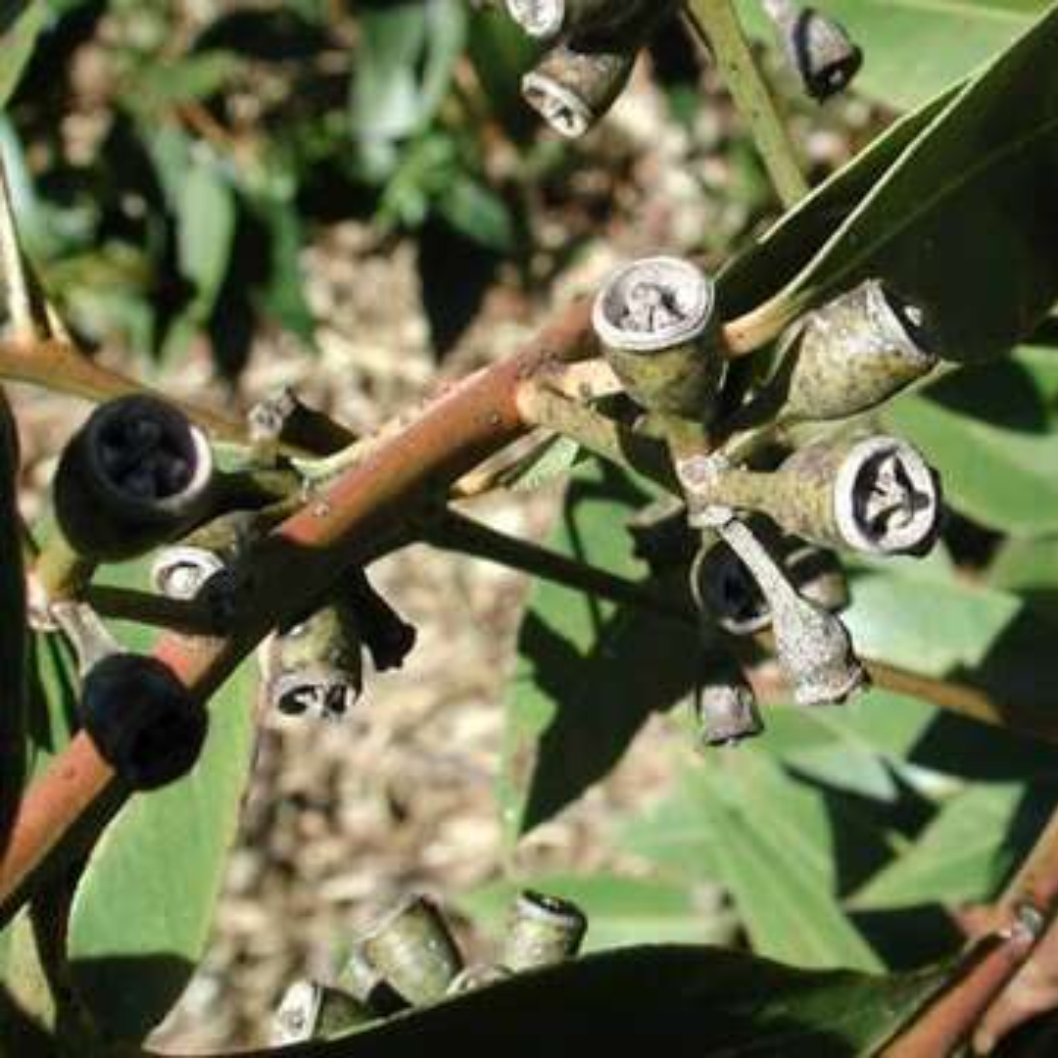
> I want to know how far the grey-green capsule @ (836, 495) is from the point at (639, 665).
124 millimetres
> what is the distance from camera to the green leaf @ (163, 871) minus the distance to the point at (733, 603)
53 millimetres
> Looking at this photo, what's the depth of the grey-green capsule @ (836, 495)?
232 millimetres
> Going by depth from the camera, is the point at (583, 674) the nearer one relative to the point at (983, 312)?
No
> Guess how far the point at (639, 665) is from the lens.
354 millimetres
